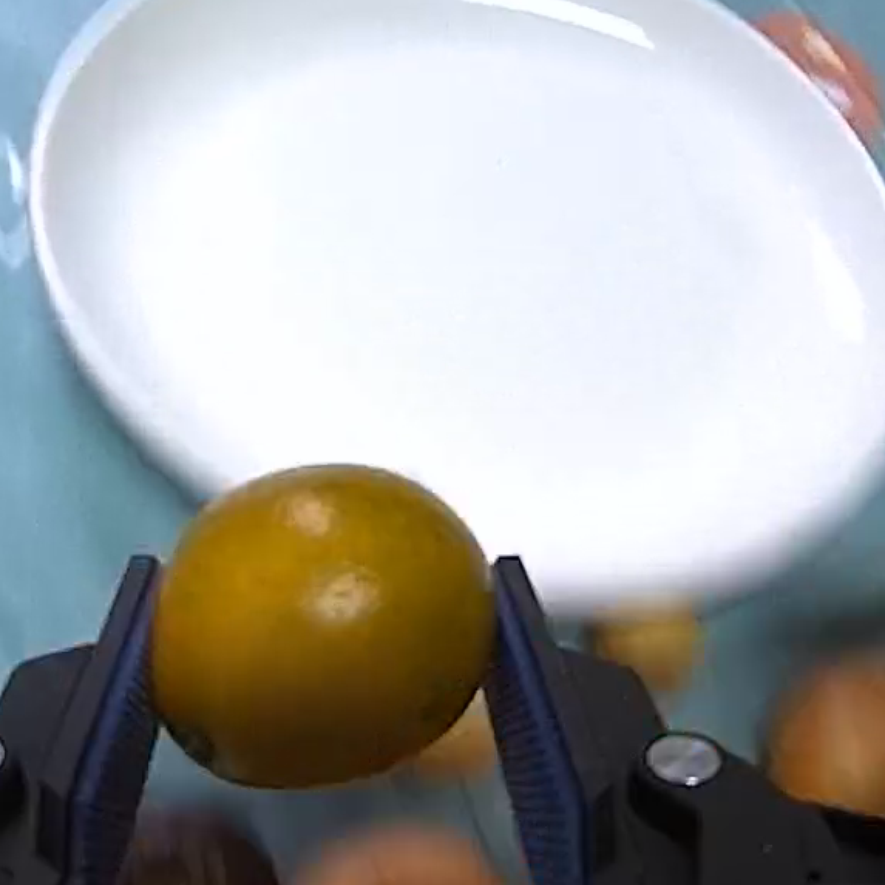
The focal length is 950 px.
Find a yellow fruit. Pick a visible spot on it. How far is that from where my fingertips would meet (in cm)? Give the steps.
Where the fingertips would meet: pixel (318, 584), depth ~ 13.1 cm
Yellow fruit: pixel (325, 600), depth ~ 9.6 cm
Ahead = object depth - fingertip depth = 9.6 - 13.1 = -3.5 cm
Right of the fingertips ~ 0.1 cm
Down from the fingertips ~ -0.8 cm
Distance = sqrt(ahead**2 + right**2 + down**2) = sqrt((-3.5)**2 + 0.1**2 + (-0.8)**2) = 3.6 cm
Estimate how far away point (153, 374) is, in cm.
21.9
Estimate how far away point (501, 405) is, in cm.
23.9
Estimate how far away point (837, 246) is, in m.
0.267
